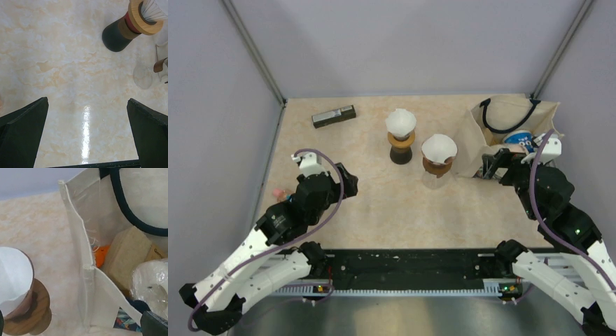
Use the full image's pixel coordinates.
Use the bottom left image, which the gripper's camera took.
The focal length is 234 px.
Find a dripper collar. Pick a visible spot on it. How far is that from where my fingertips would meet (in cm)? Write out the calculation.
Where the fingertips would meet: at (71, 316), depth ≈ 14.9 cm
Dripper collar: at (41, 309), depth ≈ 35.3 cm
Ahead = object depth − fingertip depth = 35.3 − 14.9 = 20.4 cm
Right of the fingertips ≈ -5.1 cm
Down from the fingertips ≈ 1.8 cm
Straight-line distance = √(ahead² + right² + down²) = √(20.4² + (-5.1)² + 1.8²) = 21.1 cm
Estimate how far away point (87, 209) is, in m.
0.36
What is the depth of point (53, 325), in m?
0.50
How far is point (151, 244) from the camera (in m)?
0.41
